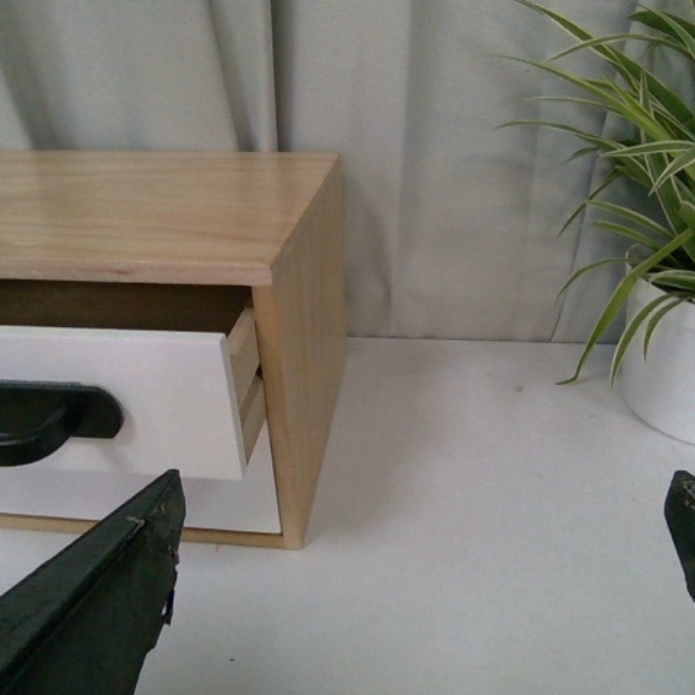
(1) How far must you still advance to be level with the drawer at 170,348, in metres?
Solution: About 0.140 m.
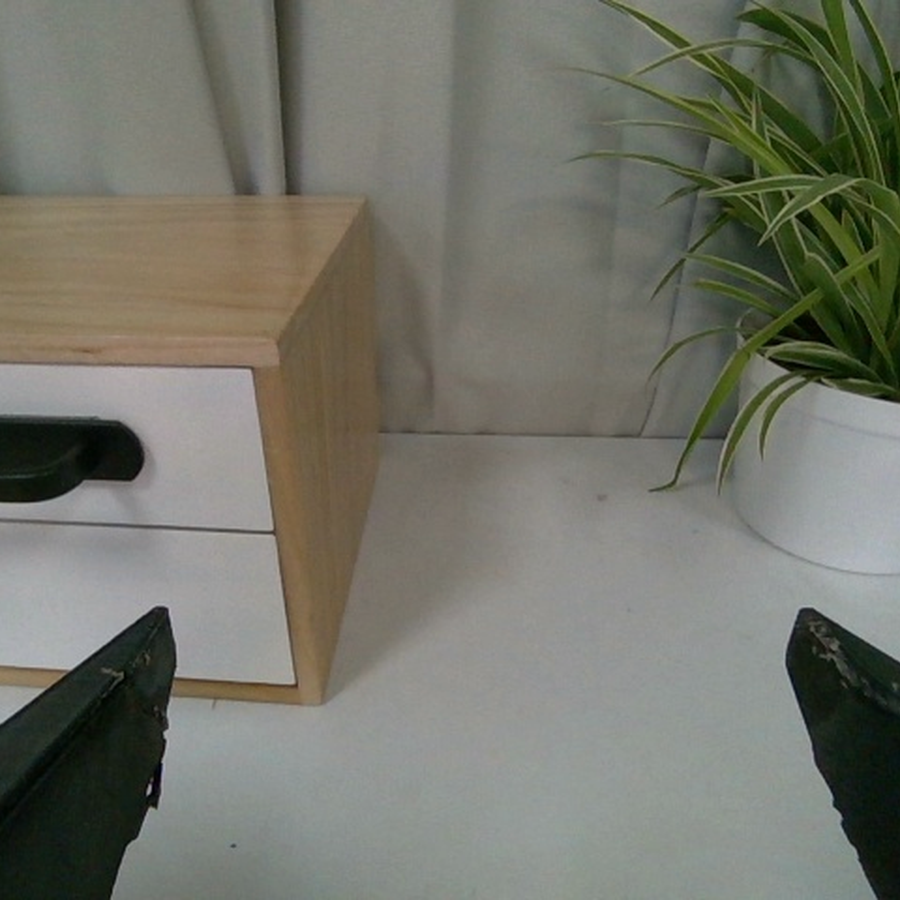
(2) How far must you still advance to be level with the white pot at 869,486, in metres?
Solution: About 0.306 m.
